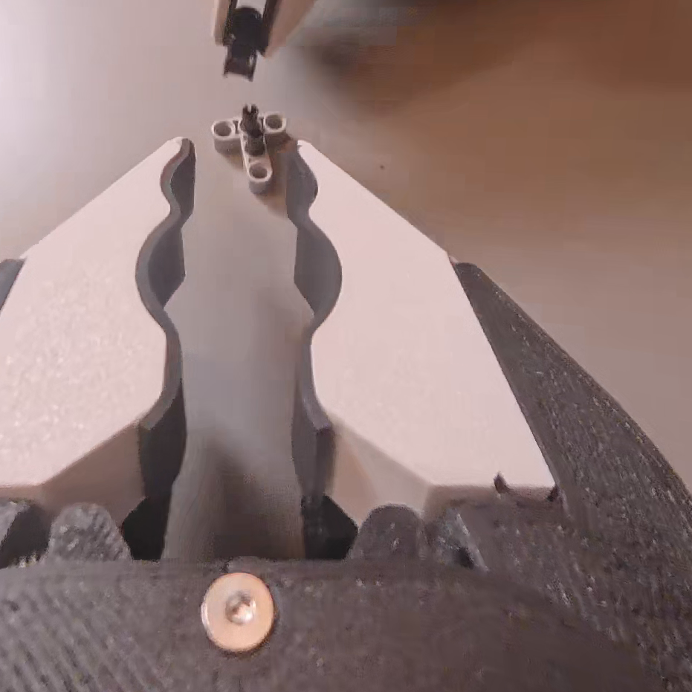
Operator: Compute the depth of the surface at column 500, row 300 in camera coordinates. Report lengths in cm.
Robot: The camera is 9.4 centimetres from the surface at column 500, row 300.
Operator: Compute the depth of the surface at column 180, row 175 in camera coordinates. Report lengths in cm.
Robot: The camera is 11.3 centimetres from the surface at column 180, row 175.
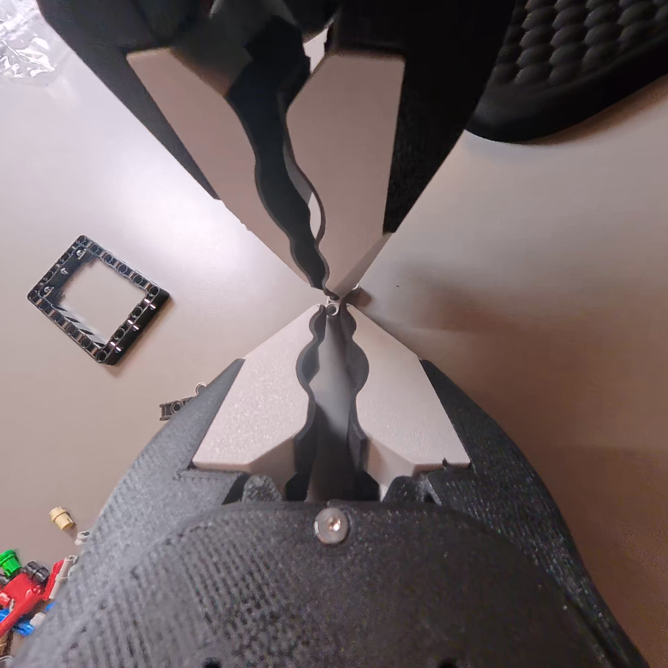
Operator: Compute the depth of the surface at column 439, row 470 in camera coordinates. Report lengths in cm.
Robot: The camera is 6.4 centimetres from the surface at column 439, row 470.
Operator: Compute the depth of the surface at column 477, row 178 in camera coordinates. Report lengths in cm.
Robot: The camera is 16.6 centimetres from the surface at column 477, row 178.
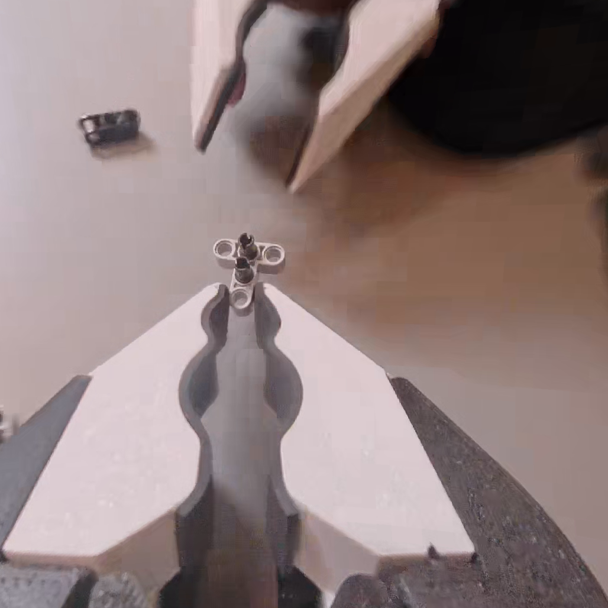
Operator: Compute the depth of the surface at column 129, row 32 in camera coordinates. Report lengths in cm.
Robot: The camera is 21.0 centimetres from the surface at column 129, row 32.
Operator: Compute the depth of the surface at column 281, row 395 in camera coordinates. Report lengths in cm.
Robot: The camera is 10.5 centimetres from the surface at column 281, row 395.
